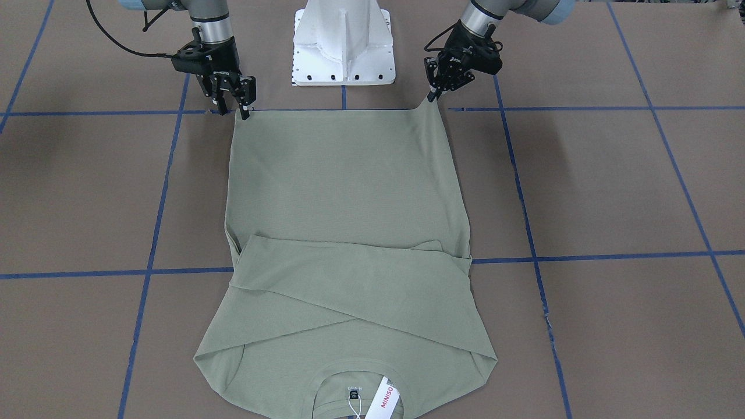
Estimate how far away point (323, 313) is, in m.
0.785
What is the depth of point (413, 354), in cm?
76.2
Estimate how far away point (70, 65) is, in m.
1.018
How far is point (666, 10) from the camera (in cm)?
120.3
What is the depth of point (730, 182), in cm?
96.5
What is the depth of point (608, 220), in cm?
90.2
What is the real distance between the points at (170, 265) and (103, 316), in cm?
15.0
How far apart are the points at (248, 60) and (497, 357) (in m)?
0.928
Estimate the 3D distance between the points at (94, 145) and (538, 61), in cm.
113.5
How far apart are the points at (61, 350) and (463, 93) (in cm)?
102.7
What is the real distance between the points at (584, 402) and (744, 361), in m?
0.338
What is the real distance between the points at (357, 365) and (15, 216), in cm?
78.0
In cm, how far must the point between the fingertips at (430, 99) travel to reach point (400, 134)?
10.7
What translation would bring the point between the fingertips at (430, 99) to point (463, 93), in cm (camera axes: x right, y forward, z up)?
9.7, 9.0, 4.2
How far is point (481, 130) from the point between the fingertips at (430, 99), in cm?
15.4
